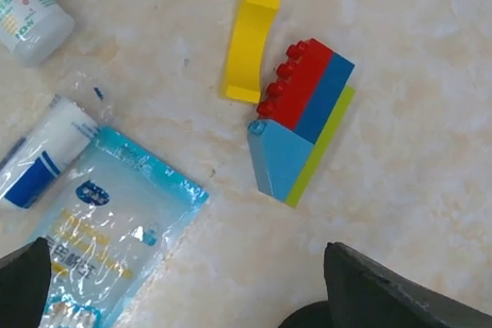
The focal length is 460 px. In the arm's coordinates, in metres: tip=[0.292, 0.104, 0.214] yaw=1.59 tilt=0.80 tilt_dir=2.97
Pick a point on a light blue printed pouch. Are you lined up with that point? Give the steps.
Light blue printed pouch: pixel (127, 205)
Where the gripper would land if lowered vertically: (139, 193)
Offset right in the picture ≈ -0.009 m
Offset up in the picture ≈ -0.008 m
Picture right, in the arm's axes = (cos(yaw), sin(yaw)) = (cos(1.59), sin(1.59)) = (-0.019, 1.000)
Picture up, in the arm's axes = (-sin(yaw), cos(yaw)) = (-1.000, -0.019)
Move = offset right × picture right + offset up × picture up = -0.009 × (-0.019, 1.000) + (-0.008) × (-1.000, -0.019) = (0.008, -0.009) m
New position = tip + move = (0.292, 0.104) + (0.008, -0.009) = (0.300, 0.095) m
Distance to move = √(0.008² + (-0.009)²) = 0.012 m
Lined up (within 0.02 m)? 0.012 < 0.02, so yes
